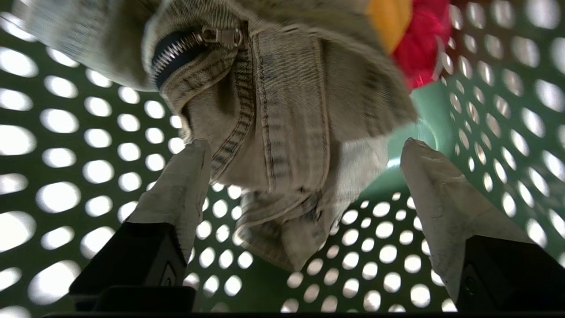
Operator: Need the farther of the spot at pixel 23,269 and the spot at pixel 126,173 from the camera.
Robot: The spot at pixel 126,173
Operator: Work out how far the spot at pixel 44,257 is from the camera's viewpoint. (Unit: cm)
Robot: 16.8cm
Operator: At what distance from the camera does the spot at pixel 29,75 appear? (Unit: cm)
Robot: 19.0cm
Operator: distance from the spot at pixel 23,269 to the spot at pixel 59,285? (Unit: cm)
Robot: 2.2cm
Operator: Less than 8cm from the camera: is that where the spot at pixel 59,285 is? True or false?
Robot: False
